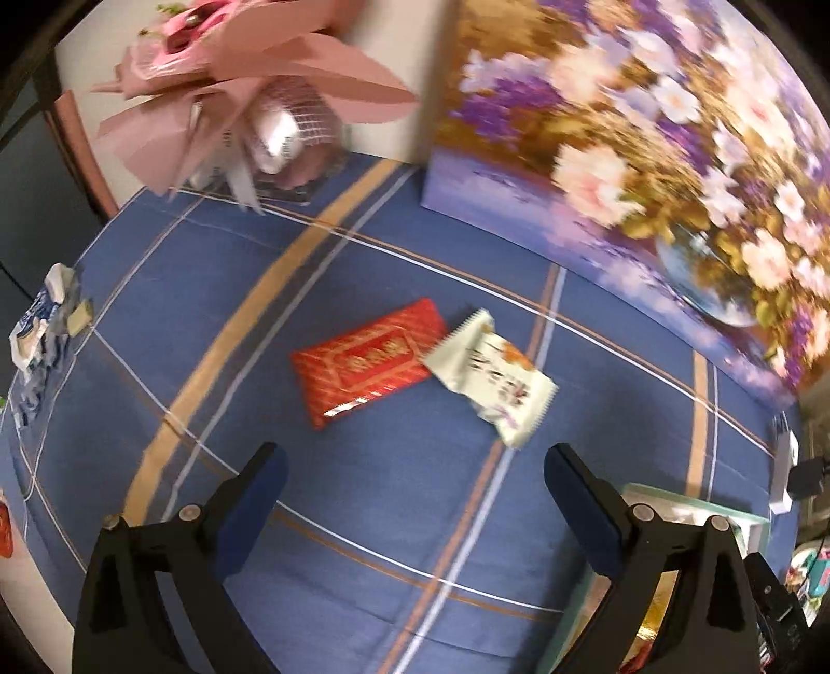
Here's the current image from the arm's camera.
Question: Imagine a barrier running down the right edge of the frame. Which would be nearer to it sideways, the white snack packet located at <493, 377> or the red snack packet located at <368, 362>? Return JSON.
Answer: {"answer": "the white snack packet"}

Question: A horizontal scan of the image sees the white snack packet located at <493, 377> before the red snack packet located at <368, 362>. At which edge, right or left, does the scan finish? Return JSON.
Answer: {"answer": "left"}

